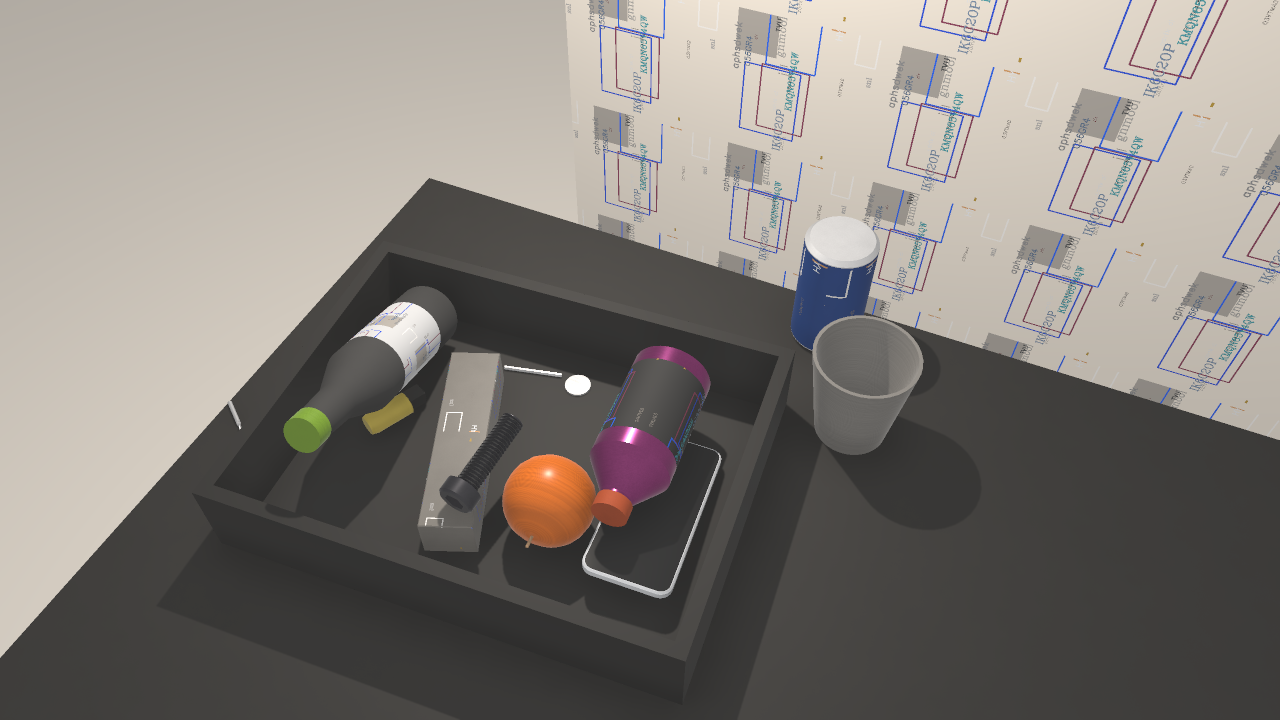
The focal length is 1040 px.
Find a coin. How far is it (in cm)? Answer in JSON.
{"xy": [577, 385], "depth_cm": 95.9}
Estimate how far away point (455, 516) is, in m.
0.825
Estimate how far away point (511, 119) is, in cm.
223.9
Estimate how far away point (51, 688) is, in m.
0.777
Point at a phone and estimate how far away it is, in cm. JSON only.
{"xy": [656, 530], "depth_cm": 83.5}
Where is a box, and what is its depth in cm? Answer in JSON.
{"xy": [457, 448], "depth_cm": 86.8}
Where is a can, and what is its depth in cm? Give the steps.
Location: (833, 275)
Opposite edges: (798, 278), (869, 290)
Apparent size = √((869 − 798)² + (290 − 278)²) = 72 px
True size ≈ 6.3 cm
Depth = focal length × true size ÷ apparent size = 1040 × 6.3 ÷ 72 = 91.0 cm
